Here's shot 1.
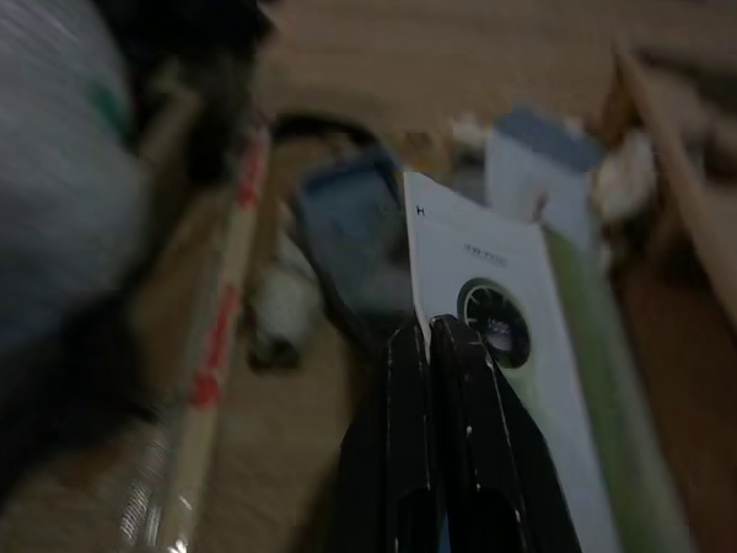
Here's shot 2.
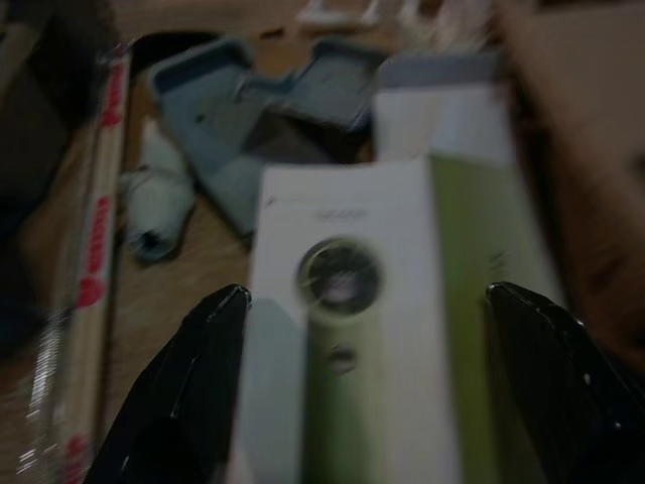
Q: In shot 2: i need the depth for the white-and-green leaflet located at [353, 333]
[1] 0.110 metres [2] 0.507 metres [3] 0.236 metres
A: 1
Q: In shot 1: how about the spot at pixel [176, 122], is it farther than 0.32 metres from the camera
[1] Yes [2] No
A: 2
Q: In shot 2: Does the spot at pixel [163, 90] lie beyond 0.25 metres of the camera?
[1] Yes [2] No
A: 2
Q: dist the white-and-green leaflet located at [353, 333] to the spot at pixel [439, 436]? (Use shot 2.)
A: 0.032 metres
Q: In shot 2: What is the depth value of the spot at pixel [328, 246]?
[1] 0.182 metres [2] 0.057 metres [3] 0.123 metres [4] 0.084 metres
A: 3
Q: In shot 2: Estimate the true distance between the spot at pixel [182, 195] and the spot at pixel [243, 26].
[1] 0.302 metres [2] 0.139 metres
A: 2
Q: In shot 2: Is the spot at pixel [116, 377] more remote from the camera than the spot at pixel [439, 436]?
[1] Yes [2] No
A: 1
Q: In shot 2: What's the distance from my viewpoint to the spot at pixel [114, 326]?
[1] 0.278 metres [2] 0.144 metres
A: 2
